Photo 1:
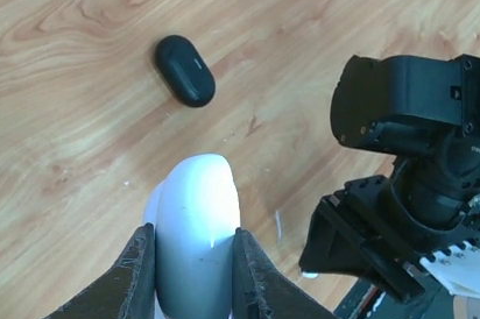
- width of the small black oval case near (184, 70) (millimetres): 38
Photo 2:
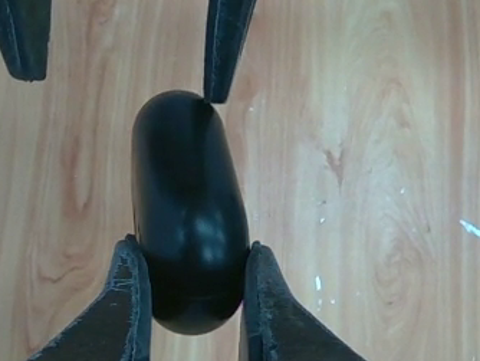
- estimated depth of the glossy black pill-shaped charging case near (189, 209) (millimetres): 131
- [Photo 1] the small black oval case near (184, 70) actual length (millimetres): 67
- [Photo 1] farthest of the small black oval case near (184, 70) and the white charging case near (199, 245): small black oval case
